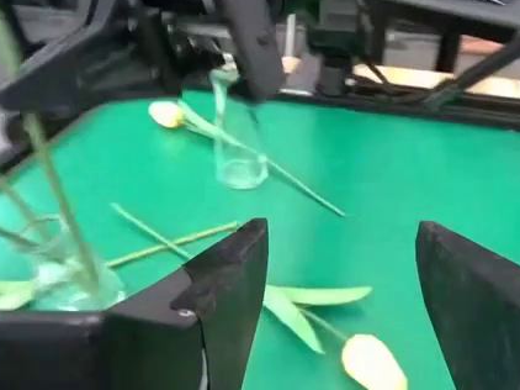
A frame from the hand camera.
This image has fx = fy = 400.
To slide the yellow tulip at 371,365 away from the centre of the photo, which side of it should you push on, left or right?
left
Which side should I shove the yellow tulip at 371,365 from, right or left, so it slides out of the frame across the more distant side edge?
right
